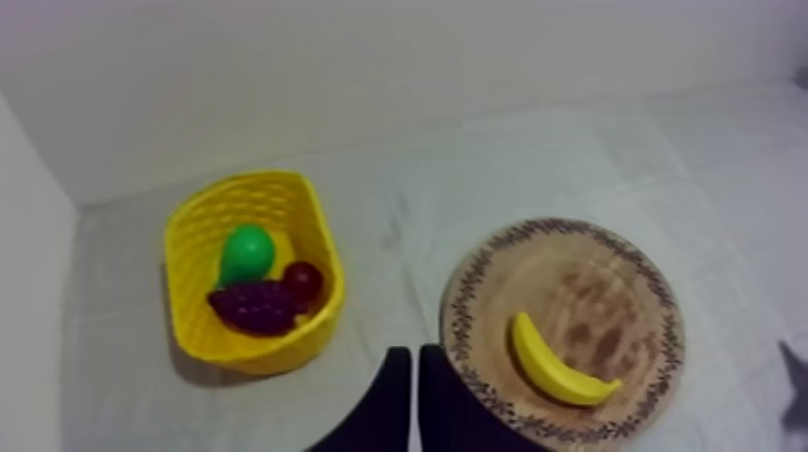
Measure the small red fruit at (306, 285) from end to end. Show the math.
Actual span ≈ 5.4 cm
Endpoints: (290, 264), (318, 299)
Apparent span = sqrt((318 - 290)^2 + (299 - 264)^2) = 45 px
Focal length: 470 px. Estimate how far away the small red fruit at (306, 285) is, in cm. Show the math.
Distance from the camera = focal length * actual span / apparent span = 470 * 5.4 / 45 = 56.4 cm
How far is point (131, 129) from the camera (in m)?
0.589
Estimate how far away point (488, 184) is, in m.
0.680
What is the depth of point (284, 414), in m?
0.493
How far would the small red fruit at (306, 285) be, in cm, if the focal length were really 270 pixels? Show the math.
Distance from the camera = focal length * actual span / apparent span = 270 * 5.4 / 45 = 32.4 cm
